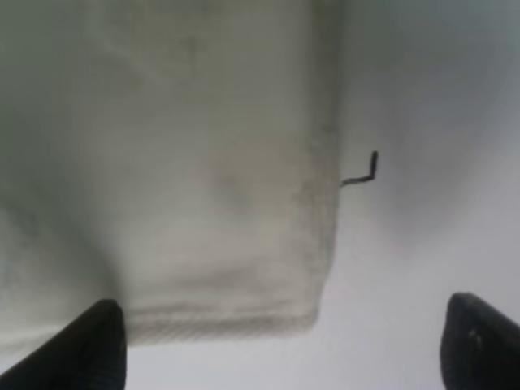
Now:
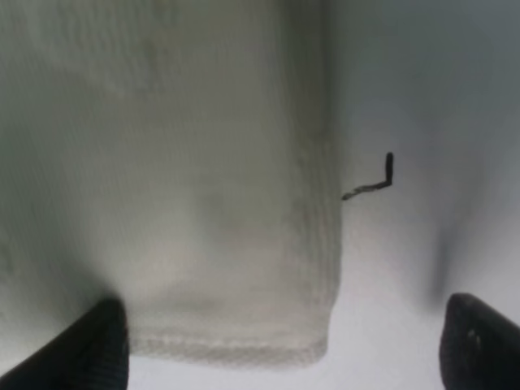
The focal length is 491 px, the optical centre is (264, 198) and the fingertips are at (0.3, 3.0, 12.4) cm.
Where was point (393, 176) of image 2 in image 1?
[376, 171]
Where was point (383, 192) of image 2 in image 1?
[367, 184]
